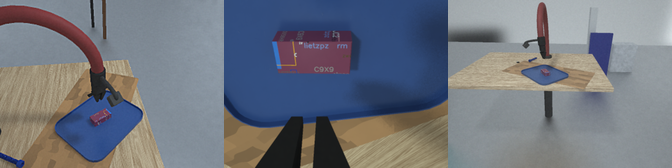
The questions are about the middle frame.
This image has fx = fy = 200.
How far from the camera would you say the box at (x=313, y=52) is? 203 millimetres
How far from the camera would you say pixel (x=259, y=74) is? 254 millimetres
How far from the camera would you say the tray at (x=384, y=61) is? 242 millimetres
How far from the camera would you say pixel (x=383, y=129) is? 326 millimetres
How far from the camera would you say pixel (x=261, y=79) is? 259 millimetres
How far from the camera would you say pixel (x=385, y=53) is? 236 millimetres
